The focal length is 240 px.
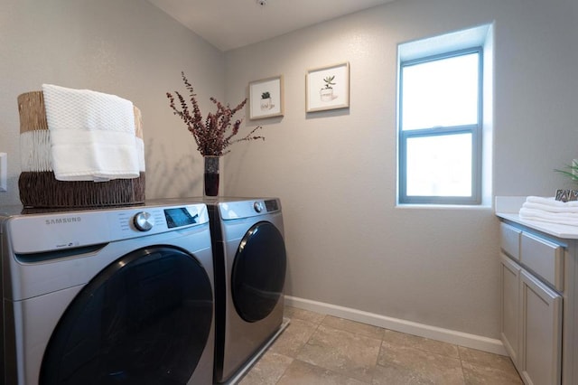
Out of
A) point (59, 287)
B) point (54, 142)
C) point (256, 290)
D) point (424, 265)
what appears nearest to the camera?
point (59, 287)

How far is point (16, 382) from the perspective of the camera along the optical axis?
55 cm

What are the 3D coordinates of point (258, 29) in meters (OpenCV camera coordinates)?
(-0.24, -1.30, 1.92)

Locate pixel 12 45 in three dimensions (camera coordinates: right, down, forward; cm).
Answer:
(-124, -66, 107)

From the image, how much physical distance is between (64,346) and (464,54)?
8.28ft

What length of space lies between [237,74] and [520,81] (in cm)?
202

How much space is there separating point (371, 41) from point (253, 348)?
2110 mm

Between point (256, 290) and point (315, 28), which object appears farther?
point (315, 28)

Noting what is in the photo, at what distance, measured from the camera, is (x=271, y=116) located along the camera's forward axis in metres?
2.02

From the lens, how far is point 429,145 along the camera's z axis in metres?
1.80

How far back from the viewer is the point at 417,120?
1827 millimetres

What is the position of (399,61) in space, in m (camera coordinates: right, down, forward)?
(0.81, -0.97, 1.77)

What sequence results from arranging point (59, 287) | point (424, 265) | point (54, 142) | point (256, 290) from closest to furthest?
point (59, 287) → point (54, 142) → point (256, 290) → point (424, 265)

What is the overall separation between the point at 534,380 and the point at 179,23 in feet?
9.51

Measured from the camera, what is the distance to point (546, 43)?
4.39 ft

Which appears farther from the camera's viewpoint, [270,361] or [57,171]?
[270,361]

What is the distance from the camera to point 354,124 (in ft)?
5.75

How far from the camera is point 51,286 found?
0.59m

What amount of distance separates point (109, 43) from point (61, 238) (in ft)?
4.49

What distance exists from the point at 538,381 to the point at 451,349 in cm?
54

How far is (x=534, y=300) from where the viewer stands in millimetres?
1015

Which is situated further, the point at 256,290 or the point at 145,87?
the point at 145,87

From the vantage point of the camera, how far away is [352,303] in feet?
5.90
